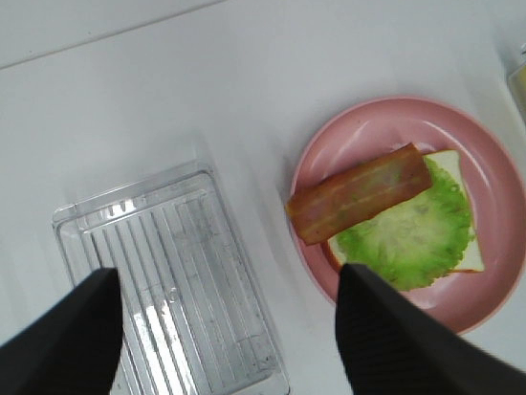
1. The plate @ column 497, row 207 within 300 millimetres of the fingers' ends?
No.
